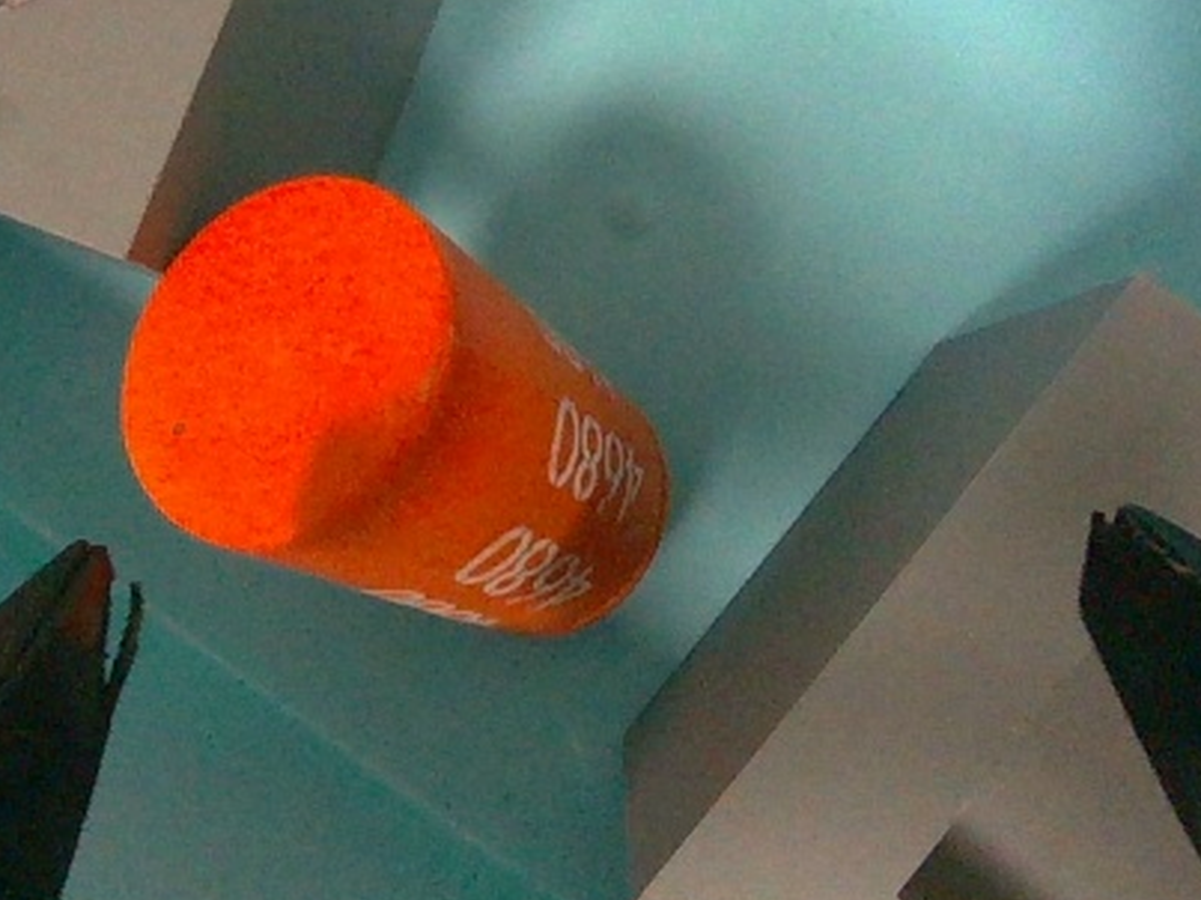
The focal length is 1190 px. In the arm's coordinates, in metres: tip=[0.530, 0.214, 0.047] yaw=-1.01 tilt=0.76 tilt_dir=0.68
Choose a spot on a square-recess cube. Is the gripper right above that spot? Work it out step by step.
Square-recess cube: at (993, 633)
Where the gripper would land: (562, 554)
Offset right in the picture ≈ 0.046 m
Offset up in the picture ≈ -0.008 m
Picture right, in the arm's axes = (cos(yaw), sin(yaw)) = (cos(-1.01), sin(-1.01)) = (0.532, -0.847)
Picture up, in the arm's axes = (-sin(yaw), cos(yaw)) = (0.847, 0.532)
Move = offset right × picture right + offset up × picture up = 0.046 × (0.532, -0.847) + (-0.008) × (0.847, 0.532) = (0.018, -0.043) m
Goal = tip + move = (0.530, 0.214) + (0.018, -0.043) = (0.548, 0.171) m
Length of the move = √(0.018² + (-0.043)²) = 0.047 m
Lined up (within 0.02 m)? 0.047 ≥ 0.02, so no
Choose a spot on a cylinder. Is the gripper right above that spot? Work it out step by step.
Cylinder: at (382, 421)
Where the gripper would land: (562, 554)
Offset right in the picture ≈ -0.016 m
Offset up in the picture ≈ 0.011 m
Picture right, in the arm's axes = (cos(yaw), sin(yaw)) = (cos(-1.01), sin(-1.01)) = (0.532, -0.847)
Picture up, in the arm's axes = (-sin(yaw), cos(yaw)) = (0.847, 0.532)
Move = offset right × picture right + offset up × picture up = -0.016 × (0.532, -0.847) + 0.011 × (0.847, 0.532) = (0.001, 0.019) m
Goal = tip + move = (0.530, 0.214) + (0.001, 0.019) = (0.531, 0.233) m
Length of the move = √(0.001² + 0.019²) = 0.019 m
Lined up (within 0.02 m)? 0.019 < 0.02, so yes
